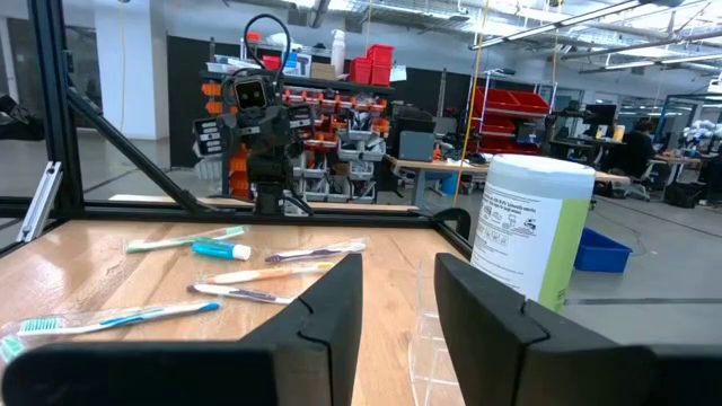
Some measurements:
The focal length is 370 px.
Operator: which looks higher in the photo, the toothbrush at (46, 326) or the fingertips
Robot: the fingertips
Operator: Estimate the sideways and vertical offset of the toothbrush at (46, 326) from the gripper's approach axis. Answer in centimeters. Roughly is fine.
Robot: left by 33; down by 19
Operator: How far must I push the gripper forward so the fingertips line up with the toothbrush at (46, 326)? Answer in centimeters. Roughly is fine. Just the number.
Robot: 20
